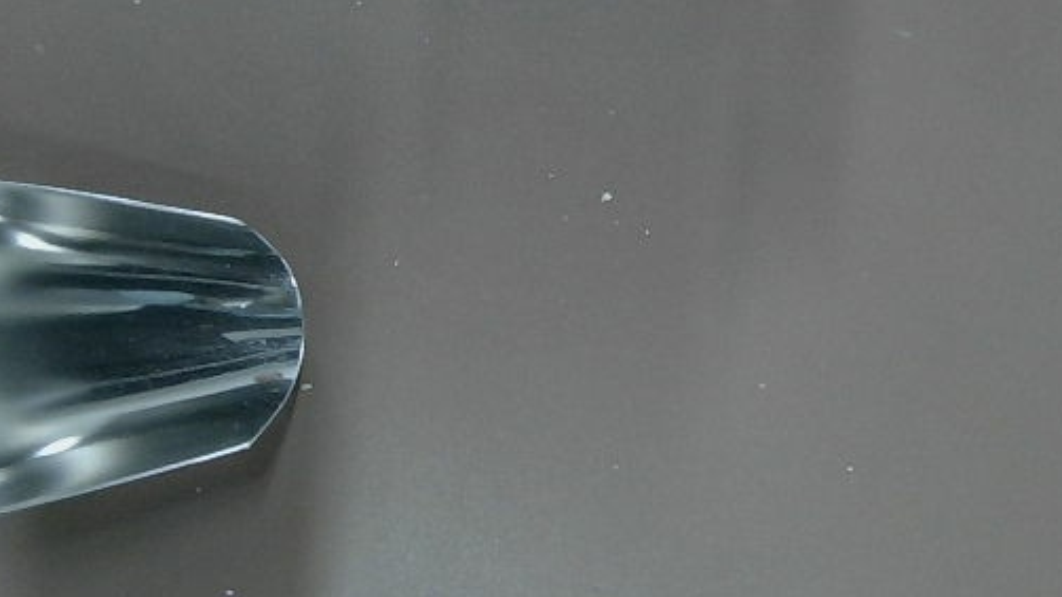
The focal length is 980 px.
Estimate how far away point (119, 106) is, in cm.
31.2
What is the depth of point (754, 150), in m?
0.319
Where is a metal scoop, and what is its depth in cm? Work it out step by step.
Location: (49, 344)
Edge pixels: (72, 193), (72, 494)
Size in the image = 494 - 193 = 301 px
Actual size ≈ 8.9 cm
Distance from the camera = focal length × actual size / size in the image = 980 × 8.9 / 301 = 29.0 cm
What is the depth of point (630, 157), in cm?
31.8
